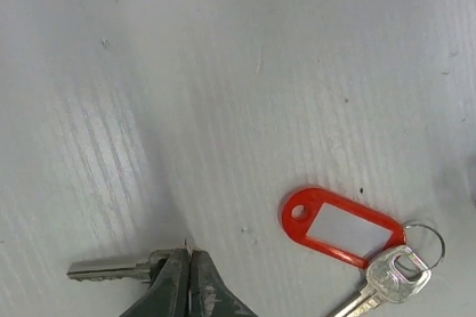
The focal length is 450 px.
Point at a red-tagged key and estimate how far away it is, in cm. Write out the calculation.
Position in the image: (330, 224)
Edges: (331, 256), (353, 201)
Apparent size = √((353 - 331)² + (256 - 201)²) = 59 px
Physical size ≈ 2.2 cm
Distance = focal length × physical size / apparent size = 450 × 2.2 / 59 = 16.8 cm
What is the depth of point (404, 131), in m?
0.15
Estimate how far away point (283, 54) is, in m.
0.15
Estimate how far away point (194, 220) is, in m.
0.16
